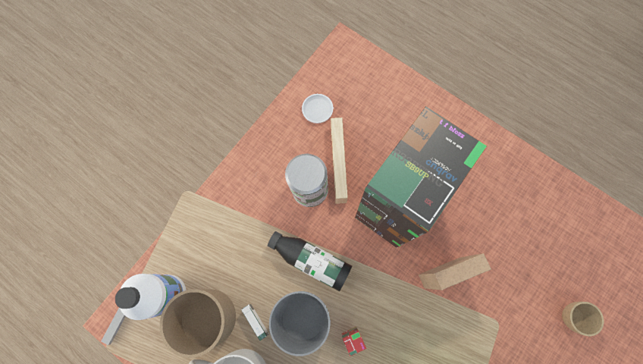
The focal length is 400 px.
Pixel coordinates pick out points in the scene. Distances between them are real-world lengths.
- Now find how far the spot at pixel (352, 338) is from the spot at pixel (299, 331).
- 4.2 inches
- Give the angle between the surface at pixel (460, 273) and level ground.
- 0°
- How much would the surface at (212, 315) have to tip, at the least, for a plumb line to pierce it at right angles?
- 0°
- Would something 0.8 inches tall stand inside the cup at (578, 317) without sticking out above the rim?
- yep
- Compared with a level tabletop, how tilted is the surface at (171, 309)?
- 88°
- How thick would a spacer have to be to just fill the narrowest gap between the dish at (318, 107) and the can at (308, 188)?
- 3.7 inches
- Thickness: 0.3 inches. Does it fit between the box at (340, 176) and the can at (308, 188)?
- yep
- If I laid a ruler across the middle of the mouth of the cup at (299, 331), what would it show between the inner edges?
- 3.5 inches
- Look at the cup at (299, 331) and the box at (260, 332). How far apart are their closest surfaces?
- 0.8 inches
